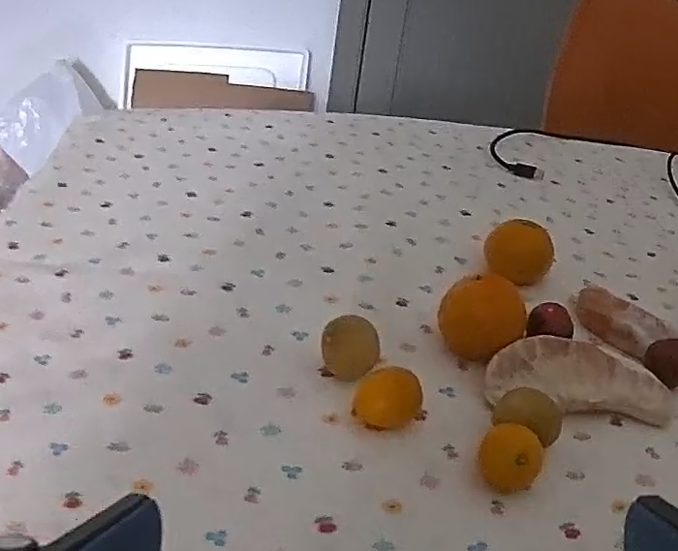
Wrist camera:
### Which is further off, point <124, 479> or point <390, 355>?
point <390, 355>

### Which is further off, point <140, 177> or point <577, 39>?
point <577, 39>

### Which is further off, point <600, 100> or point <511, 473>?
point <600, 100>

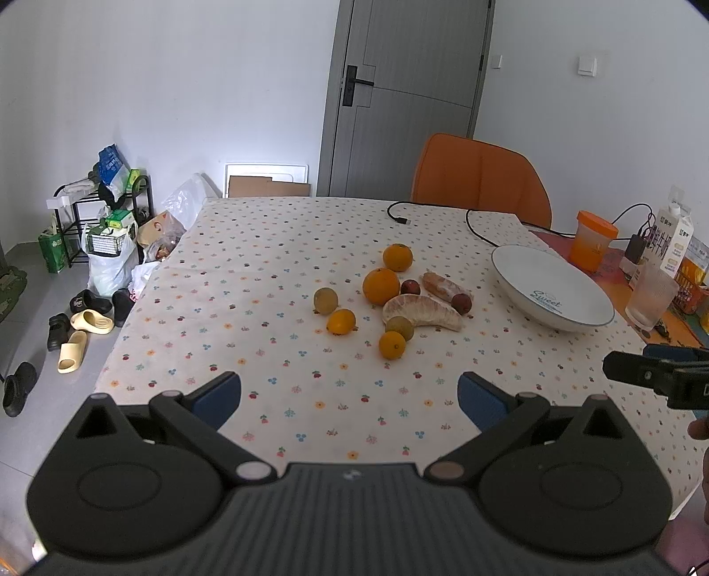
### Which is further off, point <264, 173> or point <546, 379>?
point <264, 173>

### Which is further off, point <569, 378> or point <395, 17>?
point <395, 17>

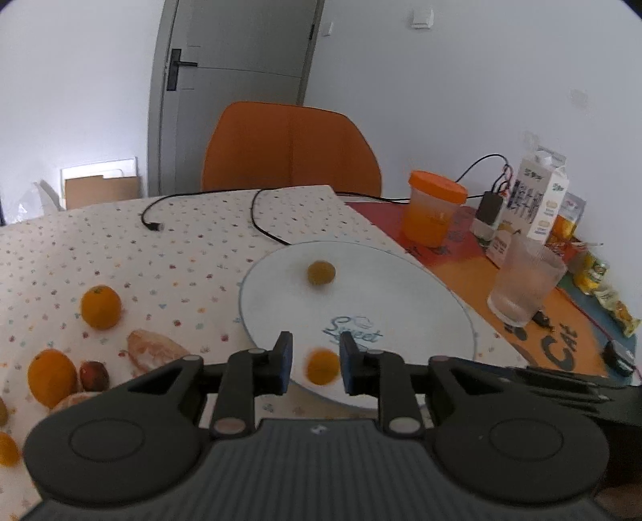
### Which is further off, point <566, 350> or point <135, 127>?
point <135, 127>

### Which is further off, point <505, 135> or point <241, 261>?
point <505, 135>

